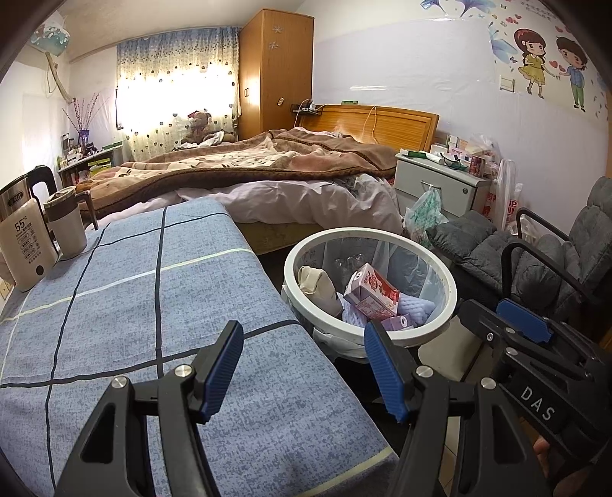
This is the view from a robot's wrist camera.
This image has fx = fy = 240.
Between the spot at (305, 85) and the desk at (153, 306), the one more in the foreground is the desk at (153, 306).
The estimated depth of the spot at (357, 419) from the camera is 14.9 cm.
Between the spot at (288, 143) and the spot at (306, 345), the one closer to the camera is the spot at (306, 345).
